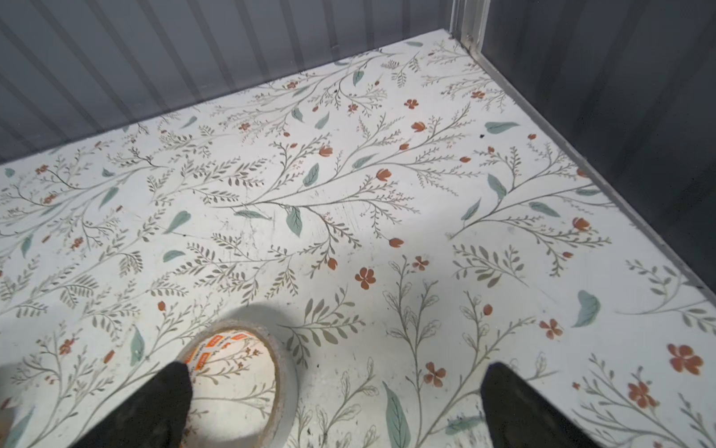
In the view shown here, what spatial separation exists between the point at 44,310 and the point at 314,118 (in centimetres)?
33.1

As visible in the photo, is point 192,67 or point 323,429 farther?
point 192,67

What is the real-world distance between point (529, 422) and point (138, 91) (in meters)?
0.558

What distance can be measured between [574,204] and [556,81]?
0.523 ft

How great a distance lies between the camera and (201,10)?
1.204ft

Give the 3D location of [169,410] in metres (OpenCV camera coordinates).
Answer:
(-0.052, 0.048, 0.081)

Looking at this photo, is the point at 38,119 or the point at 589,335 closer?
the point at 589,335

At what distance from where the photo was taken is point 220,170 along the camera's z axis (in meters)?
0.340

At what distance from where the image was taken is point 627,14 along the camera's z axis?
254 mm

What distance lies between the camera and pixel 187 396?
0.301 ft

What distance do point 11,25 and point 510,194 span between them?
1.953ft

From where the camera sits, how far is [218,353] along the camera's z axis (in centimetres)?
23.0

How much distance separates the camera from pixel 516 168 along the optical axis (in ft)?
0.944

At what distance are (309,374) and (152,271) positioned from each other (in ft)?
0.600

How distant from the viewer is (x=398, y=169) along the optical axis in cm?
30.7

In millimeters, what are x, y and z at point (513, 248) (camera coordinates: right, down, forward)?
(122, 17, 248)

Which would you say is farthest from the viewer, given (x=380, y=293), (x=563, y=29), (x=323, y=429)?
(x=563, y=29)

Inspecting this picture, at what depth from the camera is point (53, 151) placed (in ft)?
1.336

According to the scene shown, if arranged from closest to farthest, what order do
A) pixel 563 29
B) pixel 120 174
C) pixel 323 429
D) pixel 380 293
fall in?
pixel 323 429 < pixel 380 293 < pixel 563 29 < pixel 120 174

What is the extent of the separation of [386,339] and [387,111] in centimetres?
24.4

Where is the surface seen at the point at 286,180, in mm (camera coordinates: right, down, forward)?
(-78, -44, 318)

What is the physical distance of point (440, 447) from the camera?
188 mm

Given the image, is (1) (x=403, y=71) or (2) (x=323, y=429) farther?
(1) (x=403, y=71)
